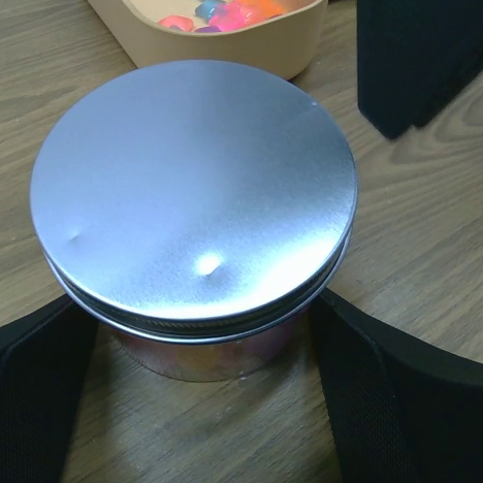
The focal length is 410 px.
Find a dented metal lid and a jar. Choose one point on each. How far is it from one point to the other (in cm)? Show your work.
Dented metal lid: at (193, 187), depth ≈ 9.6 cm
Jar: at (196, 354), depth ≈ 10.0 cm
Gap in the image plane ≈ 4.1 cm
Depth gap = 10.0 − 9.6 = 0.4 cm
Straight-line distance = √(gap in the image plane² + depth gap²) = √(4.1² + 0.4²) = 4.1 cm
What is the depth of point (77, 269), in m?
0.086
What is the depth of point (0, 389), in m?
0.083
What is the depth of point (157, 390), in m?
0.137
